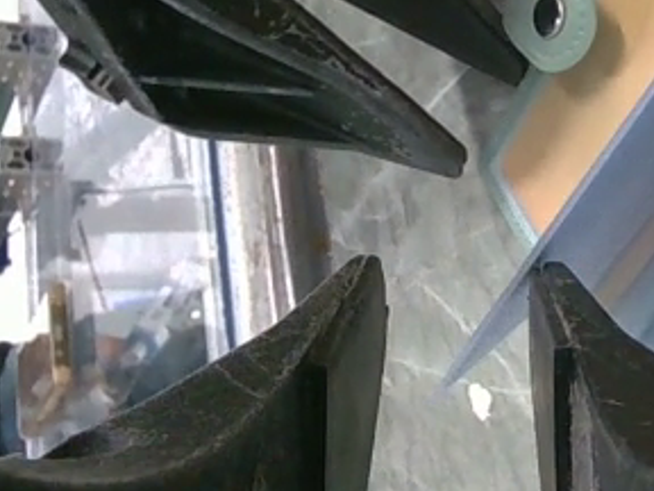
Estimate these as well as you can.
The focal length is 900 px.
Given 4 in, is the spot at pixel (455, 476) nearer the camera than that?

no

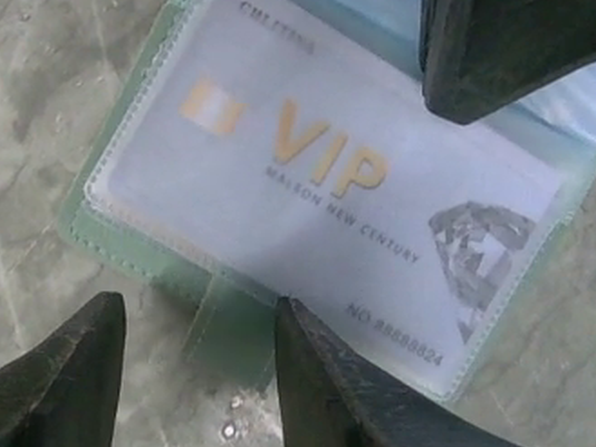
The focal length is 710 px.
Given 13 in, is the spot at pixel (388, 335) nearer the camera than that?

yes

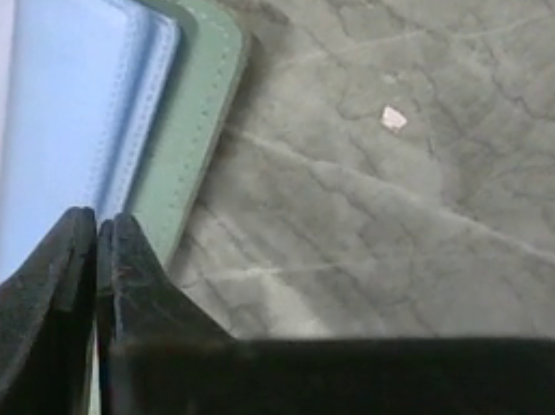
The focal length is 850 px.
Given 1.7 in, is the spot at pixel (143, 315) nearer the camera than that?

no

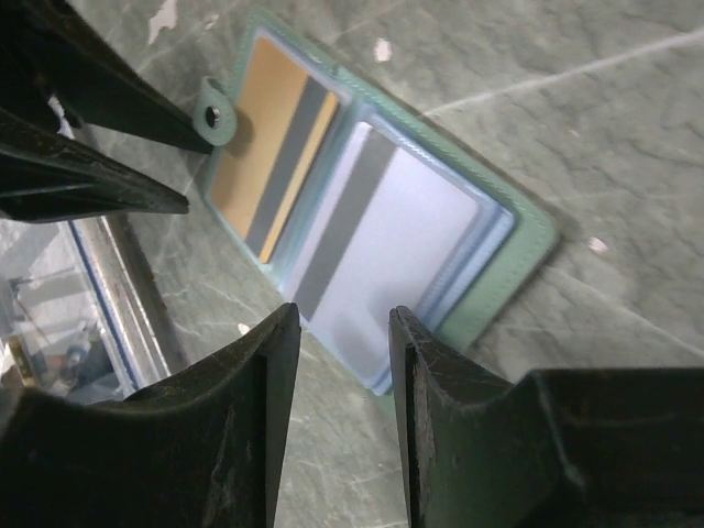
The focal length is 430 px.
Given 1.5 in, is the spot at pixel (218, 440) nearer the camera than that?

no

